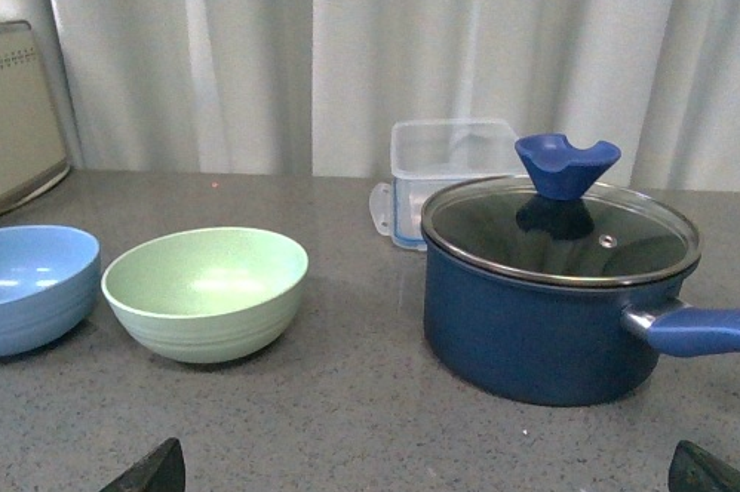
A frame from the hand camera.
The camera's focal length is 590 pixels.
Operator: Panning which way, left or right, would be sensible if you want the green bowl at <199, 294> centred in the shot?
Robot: left
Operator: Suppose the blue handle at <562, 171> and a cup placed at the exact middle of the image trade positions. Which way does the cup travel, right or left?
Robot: right
